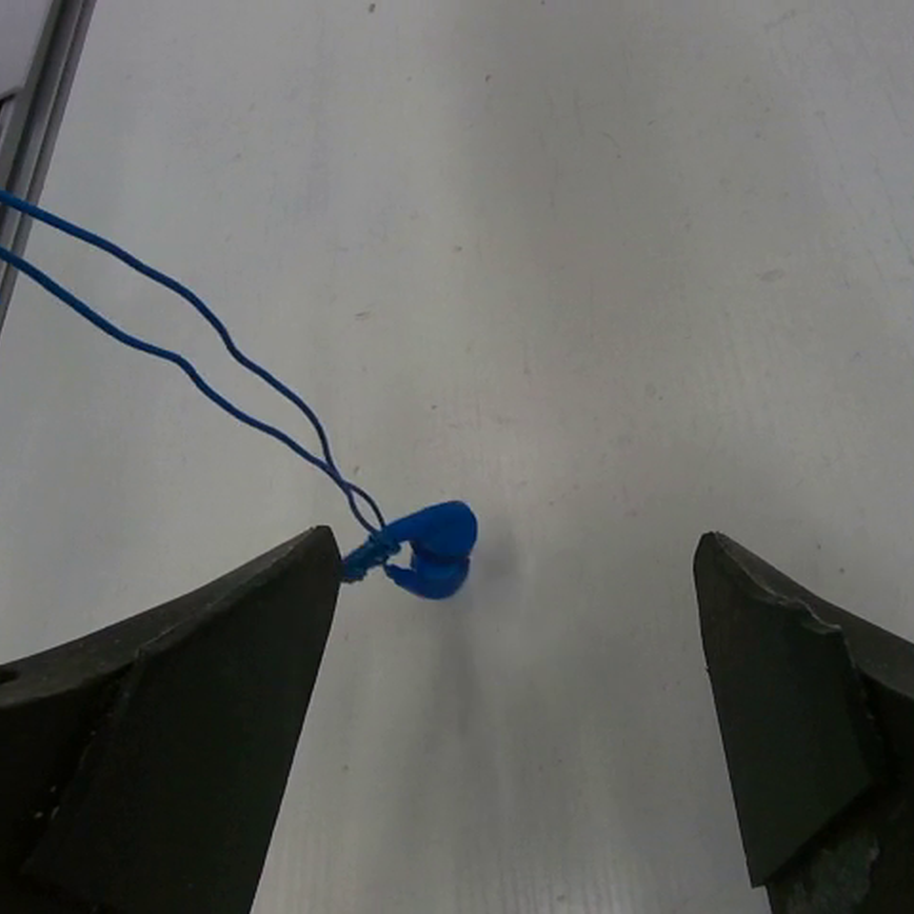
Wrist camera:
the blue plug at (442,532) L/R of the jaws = left
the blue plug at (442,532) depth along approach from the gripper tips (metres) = 0.032
